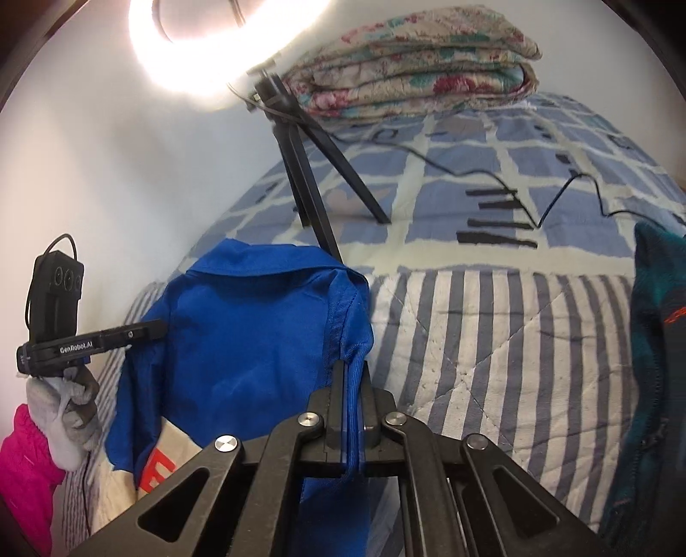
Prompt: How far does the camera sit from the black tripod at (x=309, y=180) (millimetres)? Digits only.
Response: 205

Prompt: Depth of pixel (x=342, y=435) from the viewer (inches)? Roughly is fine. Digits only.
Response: 3

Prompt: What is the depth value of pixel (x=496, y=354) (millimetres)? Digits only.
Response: 144

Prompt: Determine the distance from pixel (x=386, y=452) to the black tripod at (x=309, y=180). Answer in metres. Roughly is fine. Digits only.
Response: 0.20

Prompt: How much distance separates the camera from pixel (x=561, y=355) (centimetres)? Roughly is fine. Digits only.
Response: 12

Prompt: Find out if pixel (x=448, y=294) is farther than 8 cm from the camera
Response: Yes

